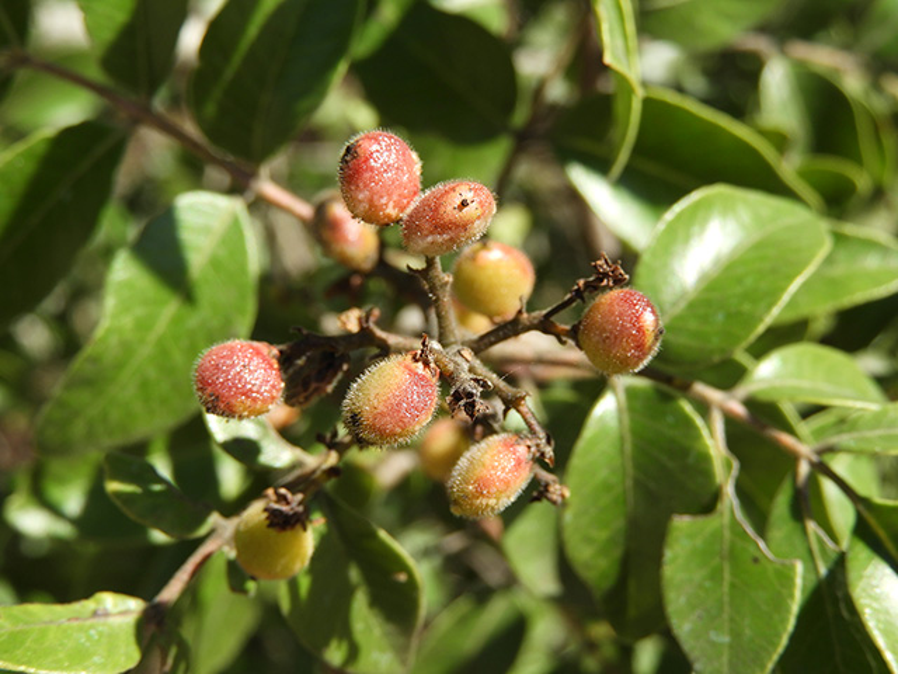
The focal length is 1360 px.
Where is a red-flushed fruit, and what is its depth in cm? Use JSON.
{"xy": [392, 400], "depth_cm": 9.6}
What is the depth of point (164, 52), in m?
0.13
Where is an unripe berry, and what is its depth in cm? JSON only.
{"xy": [448, 218], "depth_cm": 9.9}
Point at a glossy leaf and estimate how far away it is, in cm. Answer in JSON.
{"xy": [156, 327], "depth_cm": 12.8}
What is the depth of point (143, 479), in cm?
11.5
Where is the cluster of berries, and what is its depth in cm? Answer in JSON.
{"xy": [417, 375], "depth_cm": 9.8}
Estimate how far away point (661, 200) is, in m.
0.14
